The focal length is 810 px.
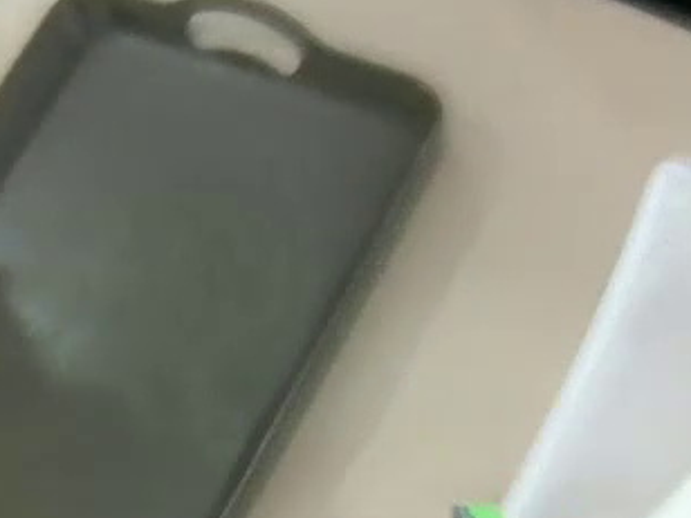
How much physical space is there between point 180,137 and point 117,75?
0.245 feet

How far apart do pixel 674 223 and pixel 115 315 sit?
315 mm

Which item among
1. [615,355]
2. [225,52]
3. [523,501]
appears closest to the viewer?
[523,501]

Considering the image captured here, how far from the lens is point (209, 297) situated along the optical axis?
1.502ft

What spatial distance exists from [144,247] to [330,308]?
0.12 metres

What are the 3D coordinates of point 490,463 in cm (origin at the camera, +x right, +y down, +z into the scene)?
(7.6, 10.2, 40.2)

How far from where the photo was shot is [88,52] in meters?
0.54

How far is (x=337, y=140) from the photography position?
0.48m

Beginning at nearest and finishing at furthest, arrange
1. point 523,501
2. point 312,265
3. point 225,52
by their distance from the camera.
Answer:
point 523,501 → point 312,265 → point 225,52

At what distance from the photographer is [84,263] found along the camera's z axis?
48.0 cm

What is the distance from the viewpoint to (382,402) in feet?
1.39

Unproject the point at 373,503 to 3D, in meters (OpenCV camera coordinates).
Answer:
(0.016, 0.124, 0.405)

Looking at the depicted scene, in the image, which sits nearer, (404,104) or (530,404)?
(530,404)

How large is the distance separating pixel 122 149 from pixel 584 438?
0.33m

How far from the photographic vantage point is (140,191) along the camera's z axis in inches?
19.29

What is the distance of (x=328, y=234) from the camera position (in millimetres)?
458

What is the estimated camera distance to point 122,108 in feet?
1.69

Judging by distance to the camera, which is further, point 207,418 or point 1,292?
point 1,292

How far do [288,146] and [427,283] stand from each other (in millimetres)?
119

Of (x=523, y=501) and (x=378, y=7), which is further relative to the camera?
(x=378, y=7)

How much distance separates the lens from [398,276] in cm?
44.6

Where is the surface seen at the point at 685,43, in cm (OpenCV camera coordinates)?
(21.3, -13.6, 46.6)

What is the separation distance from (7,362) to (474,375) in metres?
0.28
